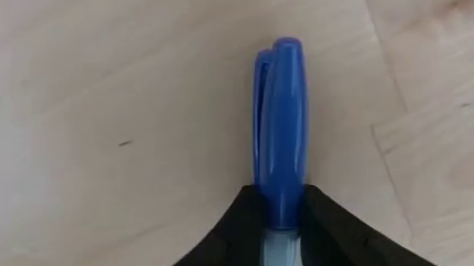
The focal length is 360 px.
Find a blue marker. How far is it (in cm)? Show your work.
Pixel: (279, 73)
Edge pixels: (258, 186), (302, 186)
Apparent size = 302 − 258 = 44 px
Actual size ≈ 1.2 cm
Depth = focal length × actual size ÷ apparent size = 360 × 1.2 ÷ 44 = 9.8 cm
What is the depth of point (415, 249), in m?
0.139
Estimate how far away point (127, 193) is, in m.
0.123
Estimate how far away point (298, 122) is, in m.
0.096
